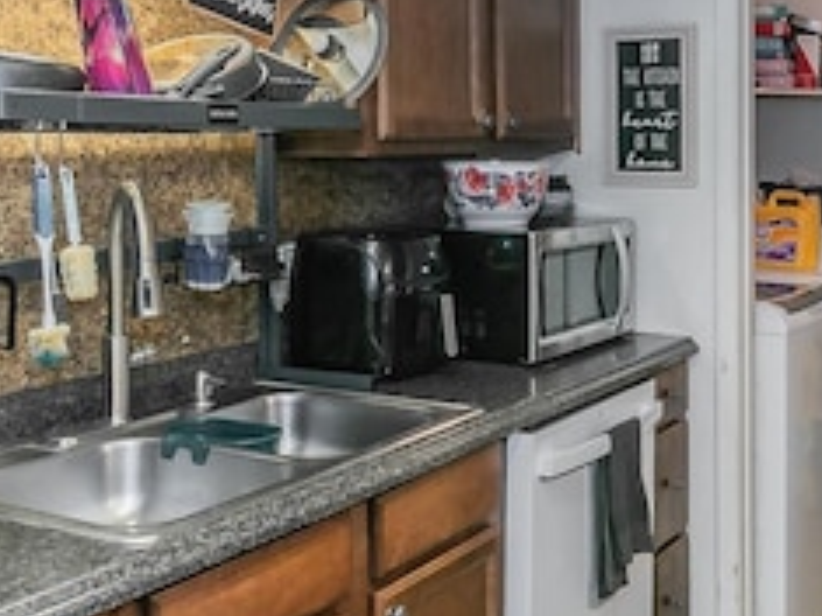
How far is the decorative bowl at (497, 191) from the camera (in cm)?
292.0
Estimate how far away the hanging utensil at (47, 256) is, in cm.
193.1
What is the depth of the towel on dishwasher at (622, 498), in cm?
263.7
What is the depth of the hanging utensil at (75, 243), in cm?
187.8
